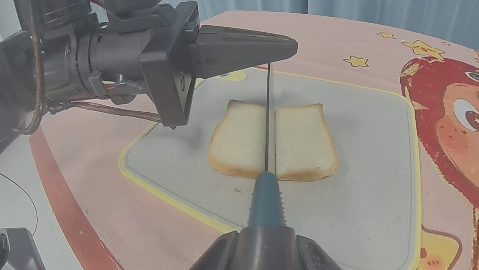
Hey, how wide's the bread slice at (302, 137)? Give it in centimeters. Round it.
roughly 4 centimeters
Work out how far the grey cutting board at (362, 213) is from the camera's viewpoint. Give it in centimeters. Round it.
roughly 13 centimeters
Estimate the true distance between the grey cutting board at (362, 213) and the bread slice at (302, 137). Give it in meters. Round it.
roughly 0.07 meters
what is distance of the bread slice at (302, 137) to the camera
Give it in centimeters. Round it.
roughly 17 centimeters
